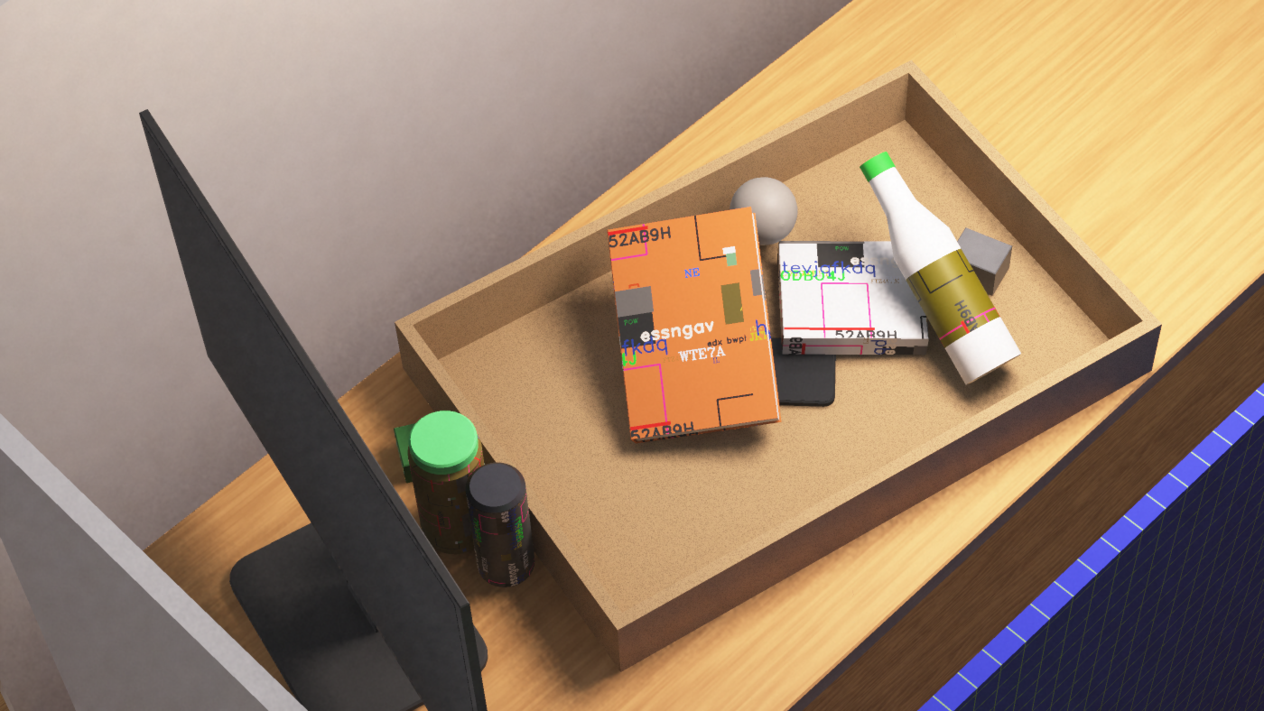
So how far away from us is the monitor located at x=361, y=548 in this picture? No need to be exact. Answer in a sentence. Its depth is about 2.1 m.
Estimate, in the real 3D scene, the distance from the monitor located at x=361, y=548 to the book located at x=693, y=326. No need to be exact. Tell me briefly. Approximately 0.5 m.
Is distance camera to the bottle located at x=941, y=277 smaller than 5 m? yes
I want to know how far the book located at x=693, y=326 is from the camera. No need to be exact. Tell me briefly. About 2.4 m.
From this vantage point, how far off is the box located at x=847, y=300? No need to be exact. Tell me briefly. 2.5 m.
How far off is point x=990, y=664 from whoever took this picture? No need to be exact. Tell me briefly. Estimated at 2.0 m.
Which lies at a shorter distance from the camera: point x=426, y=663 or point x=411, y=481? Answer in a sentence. Point x=426, y=663 sits closer.
